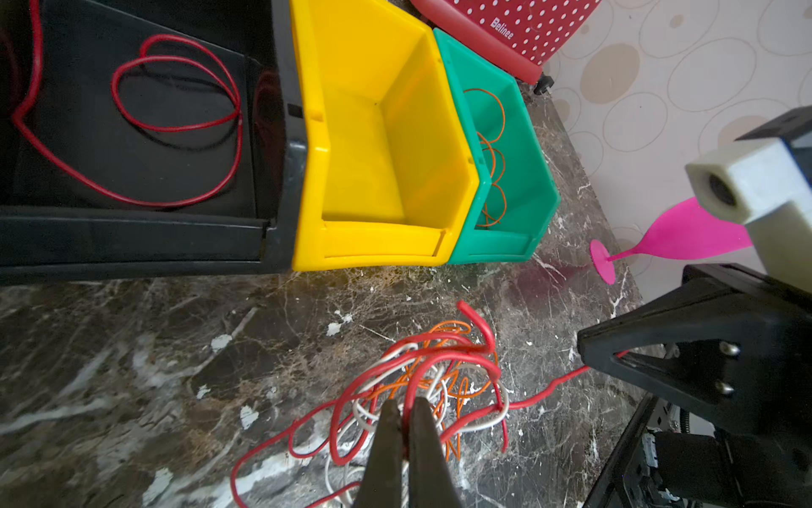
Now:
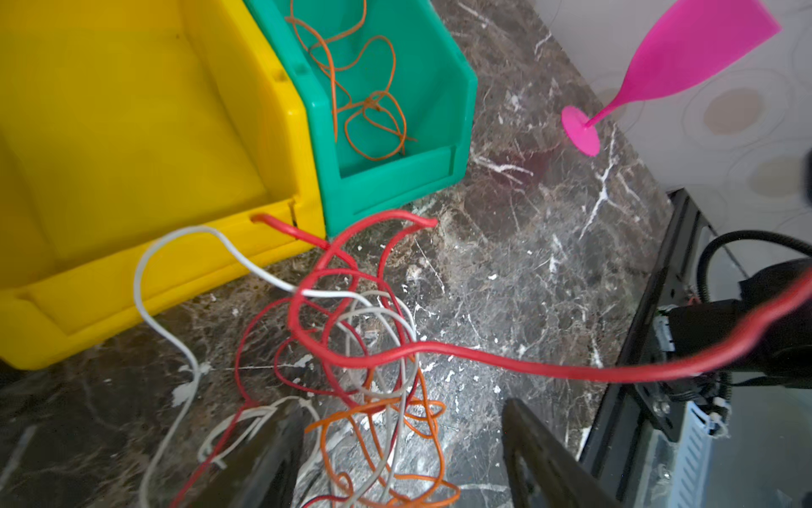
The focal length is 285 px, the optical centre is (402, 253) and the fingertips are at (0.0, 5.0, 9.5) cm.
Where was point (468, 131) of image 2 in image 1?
[544, 230]
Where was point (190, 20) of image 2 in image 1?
[394, 99]
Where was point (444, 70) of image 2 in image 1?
[538, 187]
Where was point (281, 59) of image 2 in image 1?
[471, 151]
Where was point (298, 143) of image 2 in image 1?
[466, 201]
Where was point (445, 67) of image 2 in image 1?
[540, 185]
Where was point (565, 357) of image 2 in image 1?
[571, 433]
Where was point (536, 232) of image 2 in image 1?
[563, 324]
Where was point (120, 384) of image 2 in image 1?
[302, 305]
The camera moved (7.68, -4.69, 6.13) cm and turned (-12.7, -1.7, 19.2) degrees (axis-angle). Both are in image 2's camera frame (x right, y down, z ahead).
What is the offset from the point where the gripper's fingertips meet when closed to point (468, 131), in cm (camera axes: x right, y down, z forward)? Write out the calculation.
In image 1: (544, 230)
Lens distortion: small
Without the rotation = (544, 230) rotated by (12.7, 1.7, -19.2) degrees = (536, 113)
Shift in x = 536 − 468 = 68 px
Pixels from centre = 536 − 402 = 134 px
Depth = (focal length × move right − pixels from centre × move ahead) ÷ shift = (285 × 7.68 − 134 × 6.13) ÷ 68 = (2188.8 − 821.42) ÷ 68 = 1367.38 ÷ 68 = 20.1 cm
Right of the camera ≈ 4.6 cm
Down from the camera ≈ -8.1 cm
From the fingertips = (right, down, depth) − fingertips = (4.6, -8.1, 20.1) − (0.0, 5.0, 9.5) = (4.6, -13.1, 10.6) cm
Would closing now pinch that exact spot? no
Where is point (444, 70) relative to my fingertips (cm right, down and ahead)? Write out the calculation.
In image 1: (538, 187)
Lens distortion: small
Without the rotation = (538, 187) rotated by (12.7, 1.7, -19.2) degrees = (519, 66)
Shift in x = 519 − 444 = 75 px
Pixels from centre = 519 − 402 = 117 px
Depth = (focal length × move right − pixels from centre × move ahead) ÷ shift = (285 × 7.68 − 117 × 6.13) ÷ 75 = (2188.8 − 717.21) ÷ 75 = 1471.59 ÷ 75 = 19.6 cm
Right of the camera ≈ 2.9 cm
Down from the camera ≈ -11.8 cm
From the fingertips = (right, down, depth) − fingertips = (2.9, -11.8, 19.6) − (0.0, 5.0, 9.5) = (2.9, -16.8, 10.1) cm
Would closing now pinch that exact spot? no
